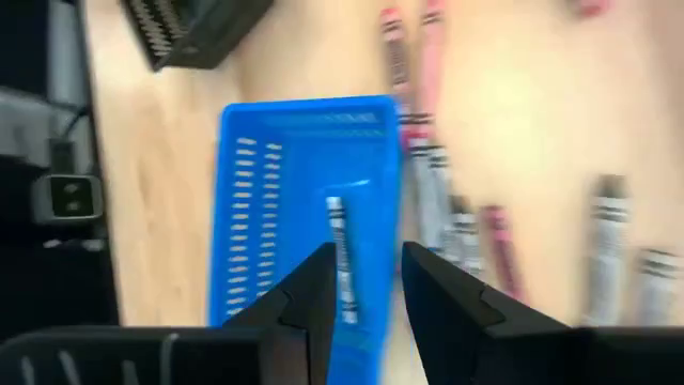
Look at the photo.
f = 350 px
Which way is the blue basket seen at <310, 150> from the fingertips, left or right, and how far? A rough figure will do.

Just about 3 centimetres left.

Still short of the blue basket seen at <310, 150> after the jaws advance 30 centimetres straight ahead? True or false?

False.

